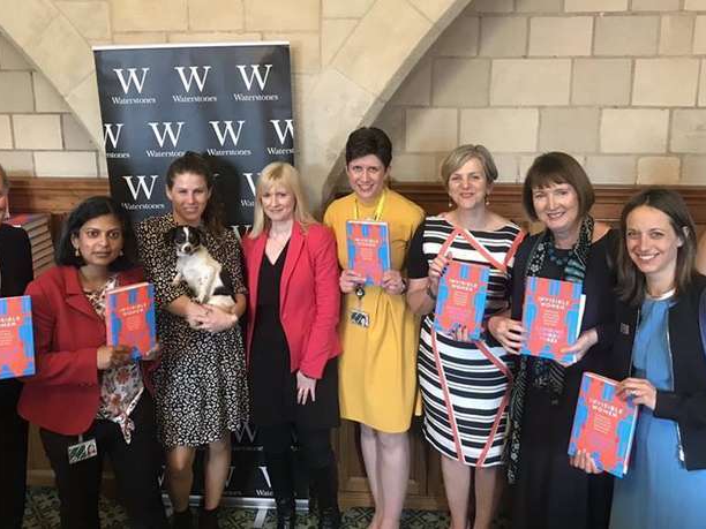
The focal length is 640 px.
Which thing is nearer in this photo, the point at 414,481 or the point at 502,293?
the point at 502,293

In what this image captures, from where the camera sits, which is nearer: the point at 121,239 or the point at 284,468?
the point at 121,239

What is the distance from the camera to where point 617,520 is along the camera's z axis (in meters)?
1.94

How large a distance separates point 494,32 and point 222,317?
186cm

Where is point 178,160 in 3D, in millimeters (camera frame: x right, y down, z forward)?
(-665, -395, 2441)

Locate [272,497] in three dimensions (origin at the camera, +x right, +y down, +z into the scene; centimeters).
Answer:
(-39, 112, 308)

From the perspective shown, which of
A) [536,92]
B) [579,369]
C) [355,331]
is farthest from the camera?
[536,92]

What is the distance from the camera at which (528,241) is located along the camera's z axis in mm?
2169

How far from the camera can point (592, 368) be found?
6.60ft

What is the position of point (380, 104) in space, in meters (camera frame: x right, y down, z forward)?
(0.12, -0.70, 2.80)

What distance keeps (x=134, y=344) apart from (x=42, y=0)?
5.64ft

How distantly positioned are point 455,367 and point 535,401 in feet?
1.17

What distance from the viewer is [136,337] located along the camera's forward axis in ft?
6.78

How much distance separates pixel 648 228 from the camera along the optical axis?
1740mm

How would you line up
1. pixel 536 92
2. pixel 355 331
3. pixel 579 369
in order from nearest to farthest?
pixel 579 369 → pixel 355 331 → pixel 536 92

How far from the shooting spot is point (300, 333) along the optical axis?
8.13 ft

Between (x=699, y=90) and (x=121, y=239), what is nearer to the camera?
(x=121, y=239)

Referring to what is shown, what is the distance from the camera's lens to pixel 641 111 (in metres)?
3.02

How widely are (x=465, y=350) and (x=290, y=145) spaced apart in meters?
1.14

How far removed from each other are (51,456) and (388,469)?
1.30 m

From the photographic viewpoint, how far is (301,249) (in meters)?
2.45

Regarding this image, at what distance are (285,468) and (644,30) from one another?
256 cm

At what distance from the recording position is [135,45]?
2.69 metres
